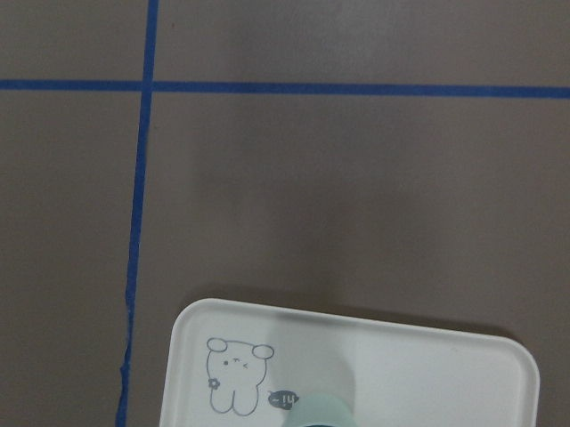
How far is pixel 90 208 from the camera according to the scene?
0.386m

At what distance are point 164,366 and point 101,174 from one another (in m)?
0.187

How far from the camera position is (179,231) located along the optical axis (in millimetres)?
378

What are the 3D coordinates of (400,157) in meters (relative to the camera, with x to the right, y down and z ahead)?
(0.102, -0.048, 0.365)

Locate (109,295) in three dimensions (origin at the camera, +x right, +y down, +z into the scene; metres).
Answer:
(-0.162, 0.078, 0.380)

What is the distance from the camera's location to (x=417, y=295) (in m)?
0.358

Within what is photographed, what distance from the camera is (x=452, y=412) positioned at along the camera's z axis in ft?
1.139

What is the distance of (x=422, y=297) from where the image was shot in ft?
1.173

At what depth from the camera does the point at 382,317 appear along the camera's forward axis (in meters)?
0.359

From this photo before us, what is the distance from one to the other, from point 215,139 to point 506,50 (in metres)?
0.271

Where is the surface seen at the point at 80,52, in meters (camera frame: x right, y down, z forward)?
(-0.197, -0.154, 0.394)

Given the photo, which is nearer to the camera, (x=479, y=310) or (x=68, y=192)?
(x=479, y=310)

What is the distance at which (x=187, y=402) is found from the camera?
1.200 feet

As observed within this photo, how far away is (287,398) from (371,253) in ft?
0.483

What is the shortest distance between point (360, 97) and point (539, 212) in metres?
0.184

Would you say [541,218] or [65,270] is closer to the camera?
[541,218]

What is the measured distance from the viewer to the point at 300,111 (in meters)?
0.374

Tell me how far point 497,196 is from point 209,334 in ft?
0.919

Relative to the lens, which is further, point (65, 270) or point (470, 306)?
point (65, 270)

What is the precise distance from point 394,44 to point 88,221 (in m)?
0.325

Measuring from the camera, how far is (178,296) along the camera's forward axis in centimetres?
37.5
